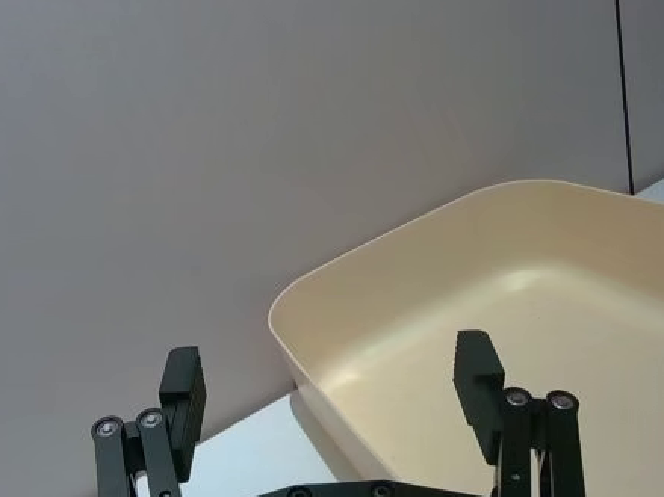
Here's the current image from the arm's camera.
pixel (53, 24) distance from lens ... 29.6 centimeters
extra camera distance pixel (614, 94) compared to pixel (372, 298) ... 8.5 centimeters
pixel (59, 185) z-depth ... 32.0 centimeters
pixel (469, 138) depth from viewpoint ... 45.8 centimeters
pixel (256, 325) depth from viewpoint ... 41.1 centimeters
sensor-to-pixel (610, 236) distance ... 41.9 centimeters
